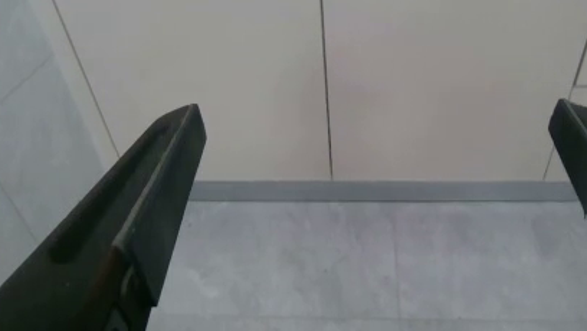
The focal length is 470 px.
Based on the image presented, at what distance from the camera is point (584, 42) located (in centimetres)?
69.6

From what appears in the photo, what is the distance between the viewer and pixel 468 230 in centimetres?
96.4

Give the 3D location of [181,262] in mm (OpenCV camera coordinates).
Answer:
(-220, 195, 987)

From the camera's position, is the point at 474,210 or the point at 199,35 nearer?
the point at 199,35

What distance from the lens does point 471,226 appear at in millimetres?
972

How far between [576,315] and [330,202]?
1.740 ft

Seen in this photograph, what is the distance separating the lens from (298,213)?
1.042 metres

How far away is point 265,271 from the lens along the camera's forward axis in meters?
0.957

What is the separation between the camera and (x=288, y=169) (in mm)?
947

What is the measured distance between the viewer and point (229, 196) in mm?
1081

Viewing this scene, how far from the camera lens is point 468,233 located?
0.959 m

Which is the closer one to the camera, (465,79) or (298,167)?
(465,79)

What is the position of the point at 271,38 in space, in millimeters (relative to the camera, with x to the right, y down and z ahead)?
(-34, -204, 751)

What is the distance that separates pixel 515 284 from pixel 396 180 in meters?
0.303

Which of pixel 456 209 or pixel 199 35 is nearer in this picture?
pixel 199 35

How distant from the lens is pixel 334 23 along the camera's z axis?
0.722m

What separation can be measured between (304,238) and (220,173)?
22.0 cm

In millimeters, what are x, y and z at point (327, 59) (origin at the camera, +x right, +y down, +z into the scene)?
(58, -175, 769)

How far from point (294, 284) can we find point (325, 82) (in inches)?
15.67

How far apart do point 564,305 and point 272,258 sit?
1.858 feet

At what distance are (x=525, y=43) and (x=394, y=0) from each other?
22.8 centimetres
